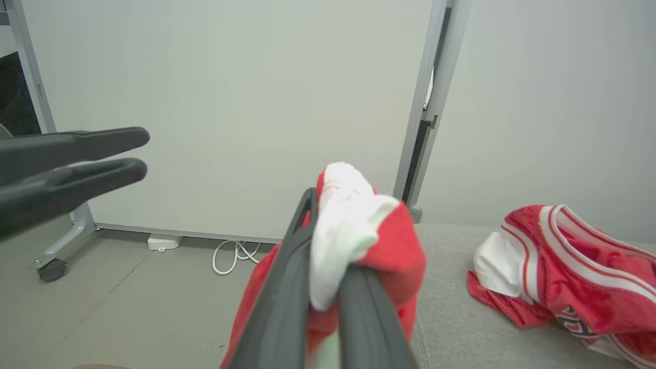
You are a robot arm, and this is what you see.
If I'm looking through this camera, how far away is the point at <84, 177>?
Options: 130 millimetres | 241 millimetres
130 millimetres
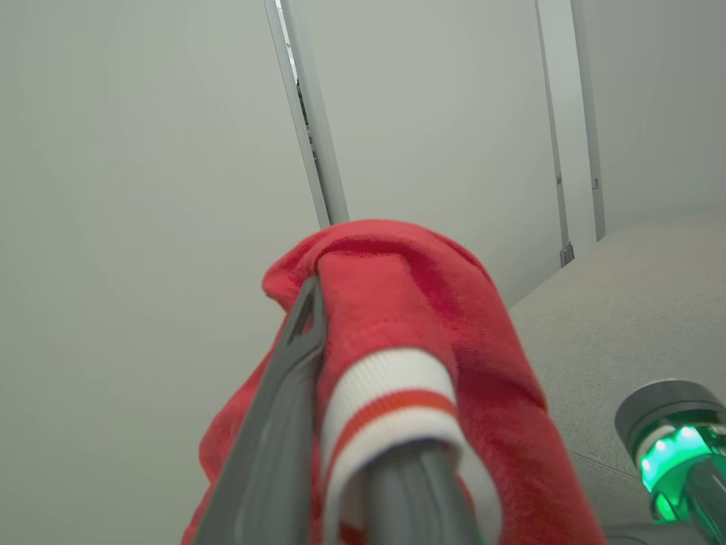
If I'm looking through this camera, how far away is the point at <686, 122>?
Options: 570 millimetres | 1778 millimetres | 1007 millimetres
1007 millimetres
